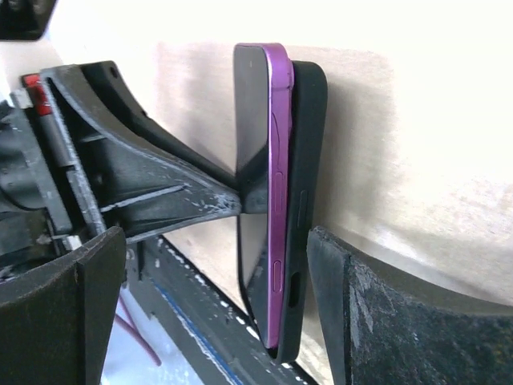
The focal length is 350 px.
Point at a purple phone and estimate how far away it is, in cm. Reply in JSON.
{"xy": [264, 67], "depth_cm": 12.7}
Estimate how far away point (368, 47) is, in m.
0.139
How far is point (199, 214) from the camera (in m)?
0.199
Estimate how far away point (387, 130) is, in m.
0.141
